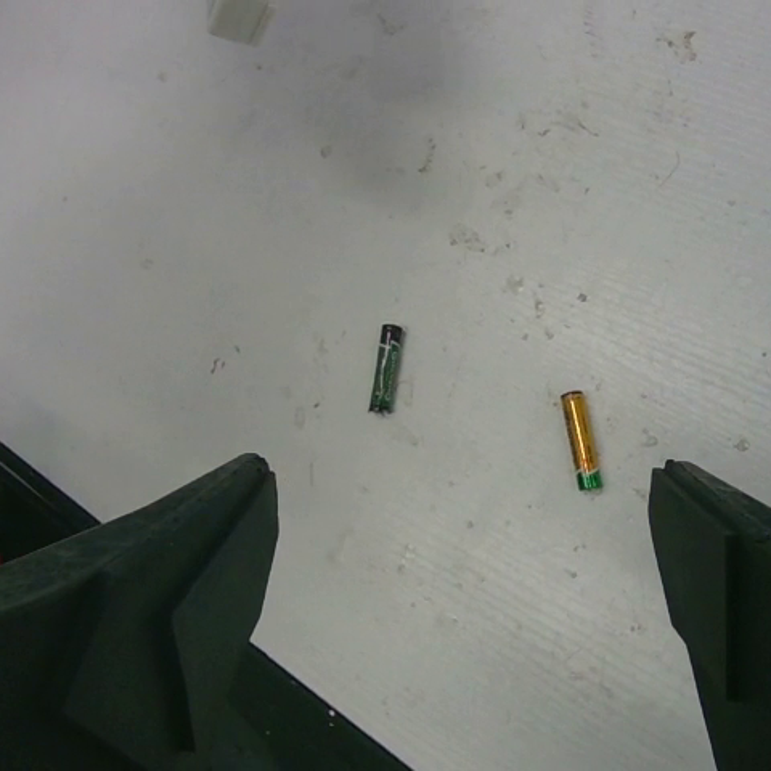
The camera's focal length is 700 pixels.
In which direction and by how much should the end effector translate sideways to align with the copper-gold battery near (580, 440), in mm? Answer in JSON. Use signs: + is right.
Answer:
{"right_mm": 48}
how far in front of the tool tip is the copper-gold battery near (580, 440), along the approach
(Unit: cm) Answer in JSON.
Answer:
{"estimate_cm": 9.2}
